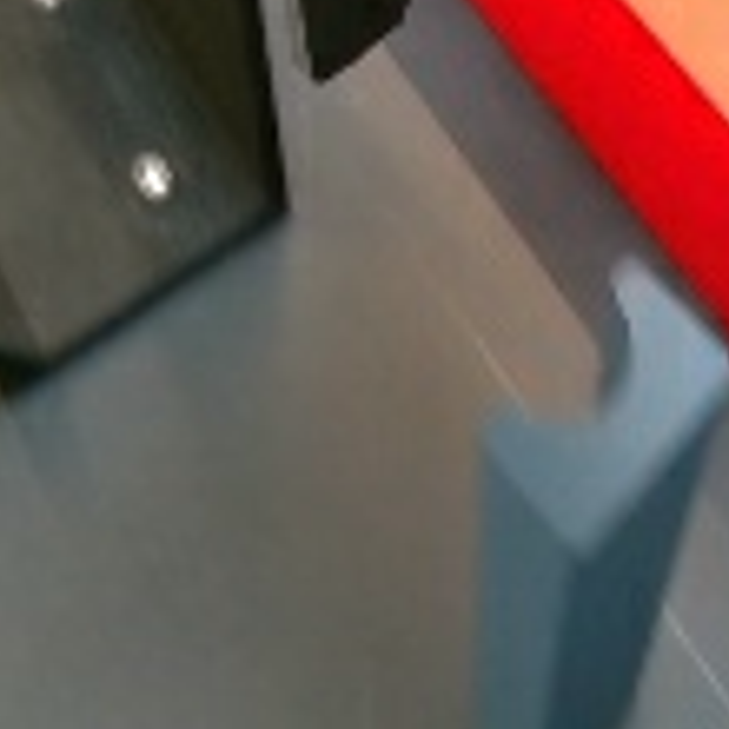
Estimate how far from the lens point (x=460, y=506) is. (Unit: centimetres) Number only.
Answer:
26.9
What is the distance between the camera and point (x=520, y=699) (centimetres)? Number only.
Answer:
19.7
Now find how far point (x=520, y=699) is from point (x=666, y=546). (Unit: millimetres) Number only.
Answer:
38
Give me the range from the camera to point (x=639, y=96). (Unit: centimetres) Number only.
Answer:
28.7
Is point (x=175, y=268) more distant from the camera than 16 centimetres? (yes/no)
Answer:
Yes.
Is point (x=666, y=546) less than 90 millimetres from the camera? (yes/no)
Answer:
No.
